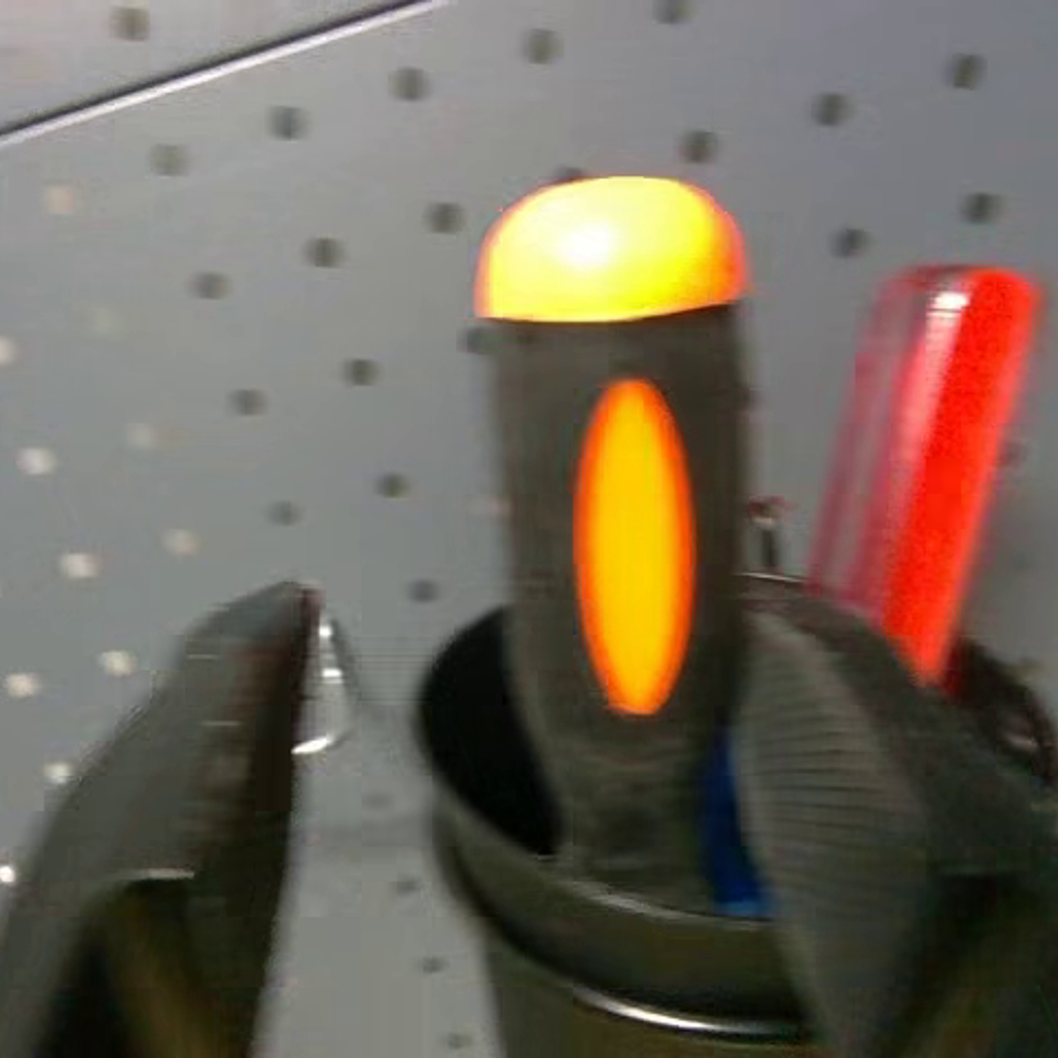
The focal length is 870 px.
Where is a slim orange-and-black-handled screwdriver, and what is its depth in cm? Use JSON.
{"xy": [611, 281], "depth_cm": 8.0}
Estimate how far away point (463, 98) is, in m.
0.178
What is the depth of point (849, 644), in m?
0.079
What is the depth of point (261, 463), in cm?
20.6
